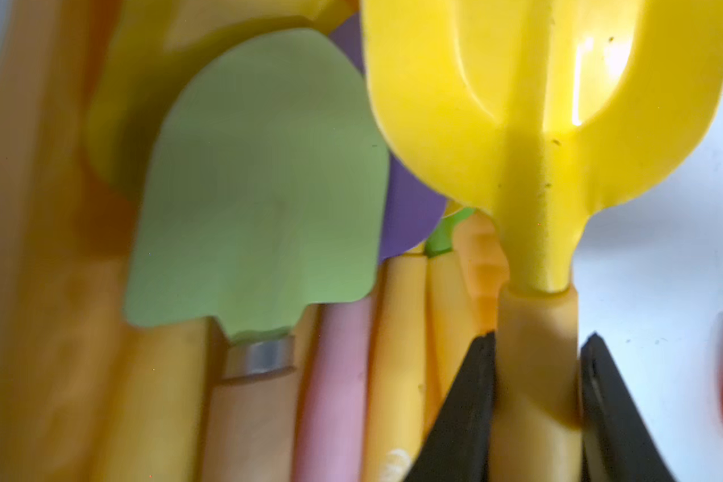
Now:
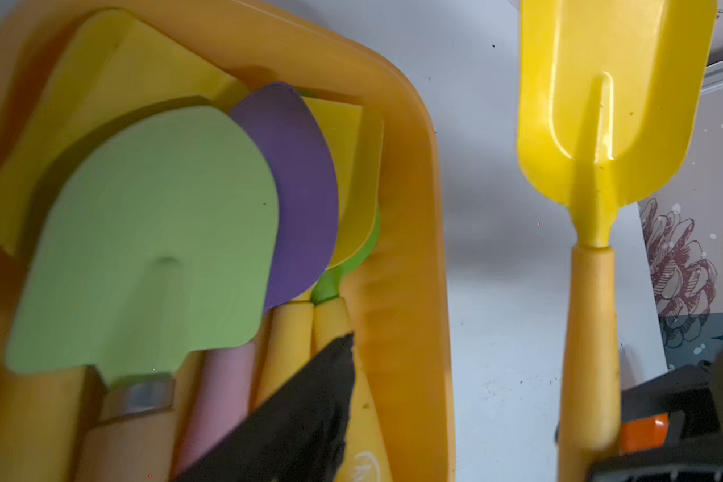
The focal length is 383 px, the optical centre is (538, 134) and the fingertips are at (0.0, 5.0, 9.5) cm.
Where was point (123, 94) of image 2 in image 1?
[215, 9]
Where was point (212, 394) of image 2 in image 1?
[331, 350]
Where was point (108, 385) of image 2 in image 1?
[230, 339]
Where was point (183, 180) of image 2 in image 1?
[289, 117]
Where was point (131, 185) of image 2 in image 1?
[235, 122]
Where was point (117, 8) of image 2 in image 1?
out of view
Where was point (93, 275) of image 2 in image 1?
[206, 224]
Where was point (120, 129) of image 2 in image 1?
[217, 54]
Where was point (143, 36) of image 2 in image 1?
out of view
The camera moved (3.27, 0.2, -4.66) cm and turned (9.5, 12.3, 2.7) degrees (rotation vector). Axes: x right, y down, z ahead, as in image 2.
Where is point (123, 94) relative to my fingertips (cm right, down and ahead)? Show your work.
Match in image 1: (215, 9)
Lens distortion: small
Corrected for the turn = (215, 9) rotated by (-9.5, -12.3, -2.7) degrees = (54, 75)
Disparity in x = 54 − 123 = -69 px
Pixels from centre = 54 − 538 = -484 px
Depth = (focal length × move right − pixels from centre × move ahead) / disparity = (383 × 3.27 − (-484) × (-4.66)) / (-69) = (1252.41 − 2255.44) / (-69) = -1003.03 / (-69) = 14.5 cm
Right of the camera = (x − centre x) × depth / focal length = (123 − 538) × 14.5 / 383 = -15.7 cm
Down from the camera = (y − centre y) × depth / focal length = (94 − 134) × 14.5 / 383 = -1.5 cm
From the fingertips = (right, down, depth) − fingertips = (-15.7, -1.5, 14.5) − (0.0, 5.0, 9.5) = (-15.7, -6.5, 5.0) cm
If I closed now, would that point be between the fingertips? no
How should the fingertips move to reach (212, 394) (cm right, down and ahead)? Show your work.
Match in image 1: (331, 350)
Lens distortion: small
Corrected for the turn = (331, 350) rotated by (-9.5, -12.3, -2.7) degrees = (184, 508)
Disparity in y = 508 − 394 = 114 px
Pixels from centre = 508 − 134 = 374 px
Depth = (focal length × move down − pixels from centre × move ahead) / disparity = (383 × 0.2 − 374 × (-4.66)) / 114 = (76.6 − (-1742.84)) / 114 = 1819.44 / 114 = 16.0 cm
Right of the camera ≈ -13.7 cm
Down from the camera ≈ 10.2 cm
From the fingertips = (right, down, depth) − fingertips = (-13.7, 10.2, 16.0) − (0.0, 5.0, 9.5) = (-13.7, 5.2, 6.5) cm
If I closed now, would that point be between the fingertips? no
